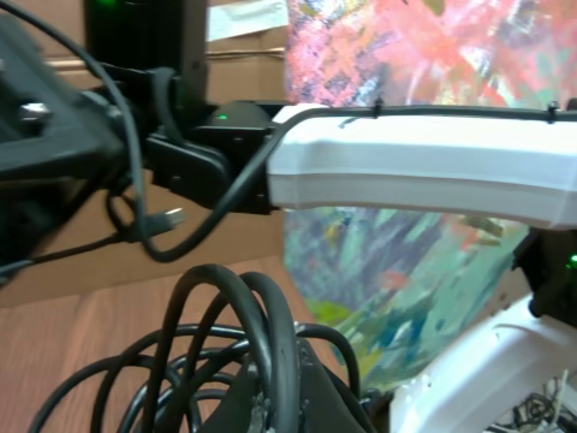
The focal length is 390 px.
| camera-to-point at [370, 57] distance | 776 millimeters |
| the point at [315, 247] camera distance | 957 millimeters |
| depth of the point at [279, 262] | 888 millimeters |
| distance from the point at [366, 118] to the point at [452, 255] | 1027 millimeters |
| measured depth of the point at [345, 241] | 979 millimeters |
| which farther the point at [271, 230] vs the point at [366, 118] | the point at [271, 230] |
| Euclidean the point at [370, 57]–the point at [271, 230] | 415 millimeters |
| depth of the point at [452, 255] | 1137 millimeters |
